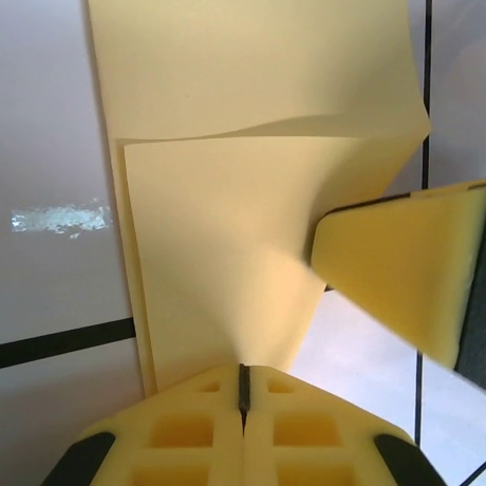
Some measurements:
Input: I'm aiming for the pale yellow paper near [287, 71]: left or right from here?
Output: right
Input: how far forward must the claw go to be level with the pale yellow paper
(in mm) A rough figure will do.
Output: 37
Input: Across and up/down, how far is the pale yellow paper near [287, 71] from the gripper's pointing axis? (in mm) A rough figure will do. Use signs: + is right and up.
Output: [10, 63]
